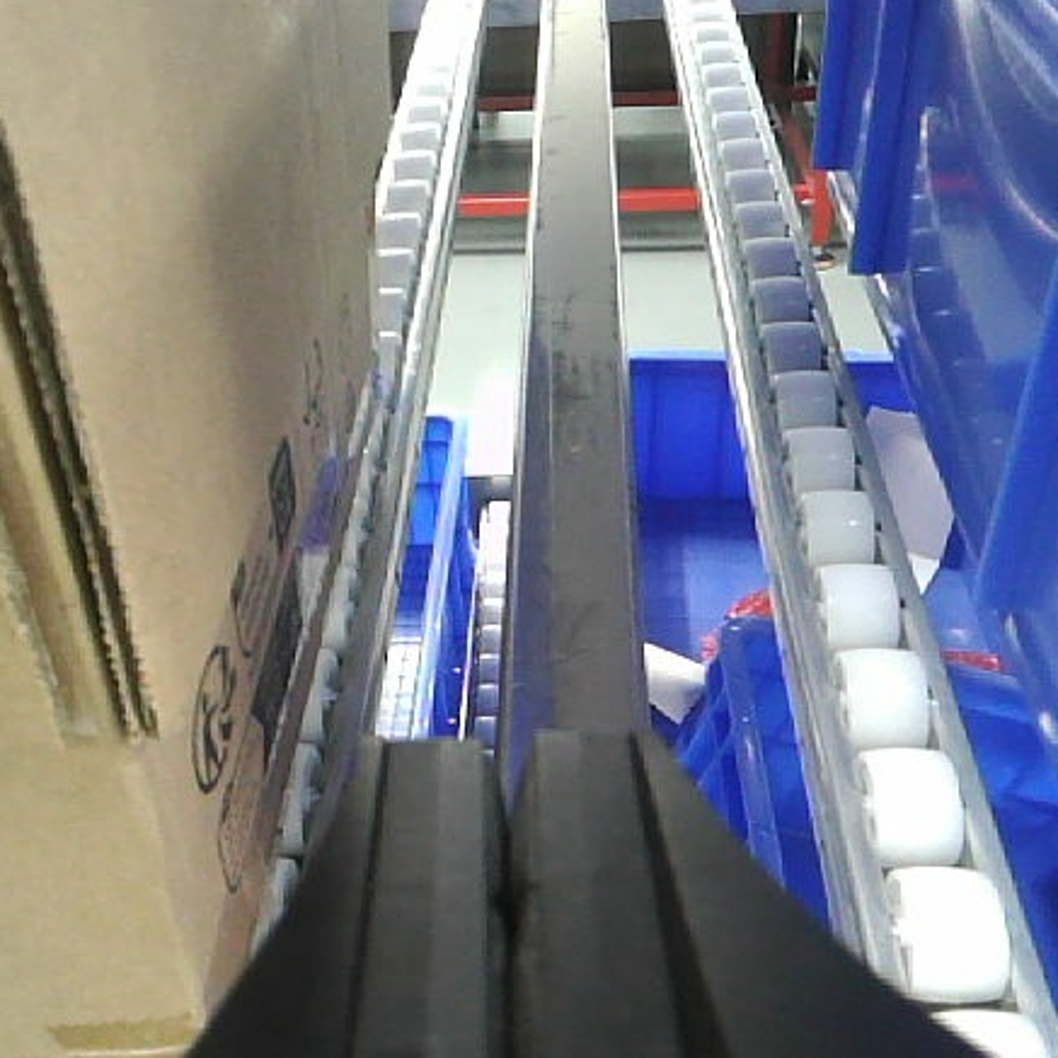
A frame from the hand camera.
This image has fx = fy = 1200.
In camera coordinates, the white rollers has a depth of 34.5 cm.
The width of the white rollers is 2.3 cm.
